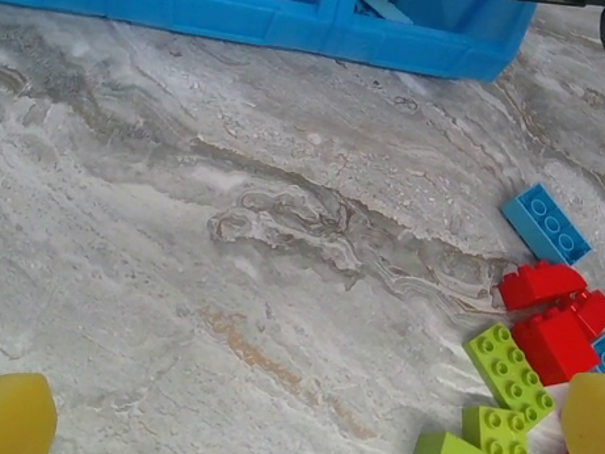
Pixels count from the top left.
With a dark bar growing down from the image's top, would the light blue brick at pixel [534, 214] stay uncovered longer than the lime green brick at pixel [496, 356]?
no
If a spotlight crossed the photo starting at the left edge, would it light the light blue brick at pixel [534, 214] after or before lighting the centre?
after
